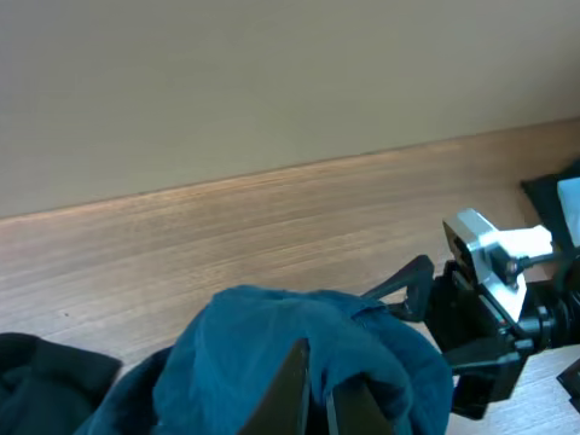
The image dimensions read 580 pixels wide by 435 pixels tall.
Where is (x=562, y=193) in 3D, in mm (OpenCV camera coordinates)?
(433, -37, 585)

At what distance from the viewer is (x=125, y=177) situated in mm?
554

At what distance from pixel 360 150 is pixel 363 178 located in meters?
0.05

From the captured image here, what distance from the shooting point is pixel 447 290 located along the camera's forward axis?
0.32m

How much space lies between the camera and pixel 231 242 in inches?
22.09

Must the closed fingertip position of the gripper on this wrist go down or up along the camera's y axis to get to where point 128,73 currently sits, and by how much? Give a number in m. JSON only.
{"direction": "up", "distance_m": 0.183}

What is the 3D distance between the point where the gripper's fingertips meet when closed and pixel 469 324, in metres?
0.23

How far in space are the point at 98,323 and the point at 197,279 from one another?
0.12 m

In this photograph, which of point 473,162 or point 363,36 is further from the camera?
point 473,162

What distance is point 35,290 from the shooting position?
1.667ft

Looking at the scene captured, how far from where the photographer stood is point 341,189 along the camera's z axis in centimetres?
62.4

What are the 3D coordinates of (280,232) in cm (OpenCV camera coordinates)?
(-1.2, 2.2, 57.5)

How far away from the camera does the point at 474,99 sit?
61.6cm

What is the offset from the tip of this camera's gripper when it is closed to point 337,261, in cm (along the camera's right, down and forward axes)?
(6.2, 2.9, 46.2)

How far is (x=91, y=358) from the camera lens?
0.46m

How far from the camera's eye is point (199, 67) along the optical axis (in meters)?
0.43

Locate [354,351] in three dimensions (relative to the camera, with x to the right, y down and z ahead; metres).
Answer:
(0.014, 0.028, 0.082)

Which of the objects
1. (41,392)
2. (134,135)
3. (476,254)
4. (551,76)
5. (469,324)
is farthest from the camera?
(551,76)

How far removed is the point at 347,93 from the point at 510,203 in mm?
346

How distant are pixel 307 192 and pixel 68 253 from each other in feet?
1.11

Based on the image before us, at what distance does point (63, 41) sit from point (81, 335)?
0.32 m

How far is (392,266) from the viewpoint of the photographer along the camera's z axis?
55.8 centimetres

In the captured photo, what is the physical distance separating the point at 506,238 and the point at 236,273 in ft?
1.19

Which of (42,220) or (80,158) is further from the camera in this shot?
(42,220)

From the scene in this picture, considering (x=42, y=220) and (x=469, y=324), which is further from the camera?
(x=42, y=220)

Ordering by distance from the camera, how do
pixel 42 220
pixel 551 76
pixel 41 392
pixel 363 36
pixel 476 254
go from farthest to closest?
pixel 551 76 → pixel 42 220 → pixel 363 36 → pixel 41 392 → pixel 476 254

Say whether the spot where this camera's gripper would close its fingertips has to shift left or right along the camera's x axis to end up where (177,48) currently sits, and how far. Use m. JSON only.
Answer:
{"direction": "left", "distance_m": 0.121}
